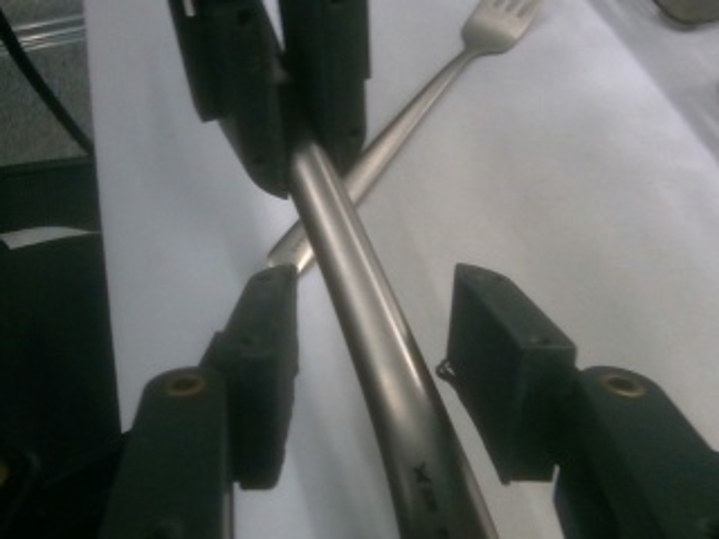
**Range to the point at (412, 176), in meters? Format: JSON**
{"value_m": 0.176}

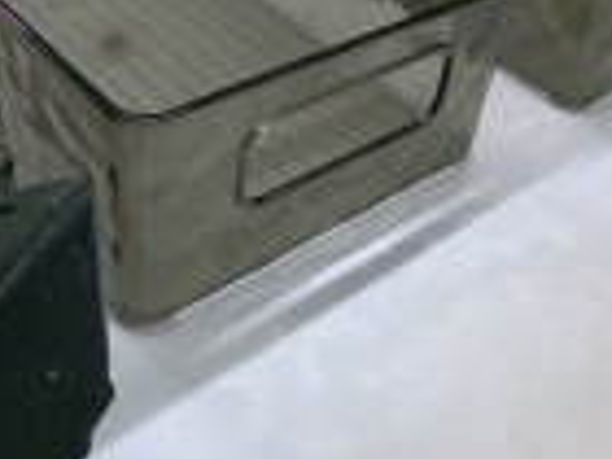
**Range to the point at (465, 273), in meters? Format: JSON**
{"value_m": 0.308}

